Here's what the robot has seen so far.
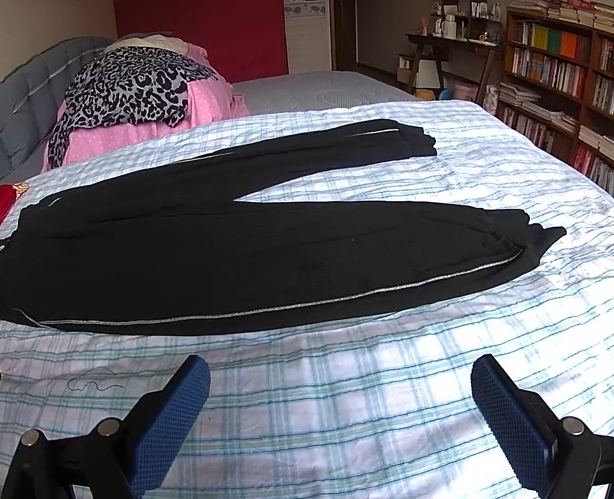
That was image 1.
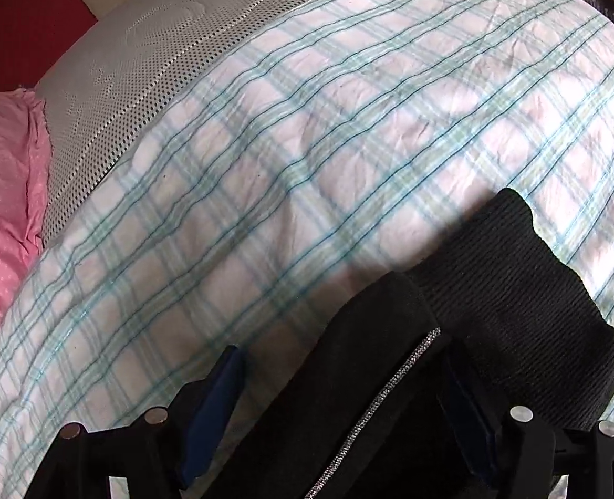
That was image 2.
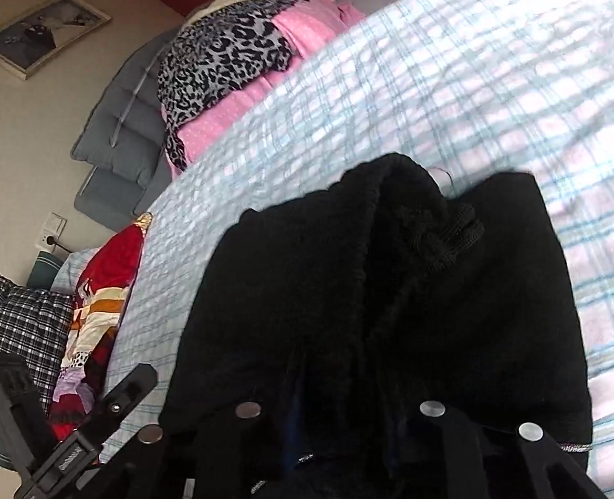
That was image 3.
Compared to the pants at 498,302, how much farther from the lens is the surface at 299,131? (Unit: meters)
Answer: 0.32
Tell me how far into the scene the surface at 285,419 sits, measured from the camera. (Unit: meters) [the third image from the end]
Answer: 0.19
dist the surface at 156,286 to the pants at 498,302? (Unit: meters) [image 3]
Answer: 0.58
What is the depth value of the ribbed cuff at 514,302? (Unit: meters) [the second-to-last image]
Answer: 0.09
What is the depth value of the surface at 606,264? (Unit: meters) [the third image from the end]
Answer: 0.26
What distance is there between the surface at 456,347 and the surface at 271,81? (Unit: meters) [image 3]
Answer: 0.92
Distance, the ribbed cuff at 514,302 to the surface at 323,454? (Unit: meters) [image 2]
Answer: 0.08
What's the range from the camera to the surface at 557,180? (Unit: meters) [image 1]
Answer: 0.44
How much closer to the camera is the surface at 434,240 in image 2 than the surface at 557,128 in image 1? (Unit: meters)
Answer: 1.47
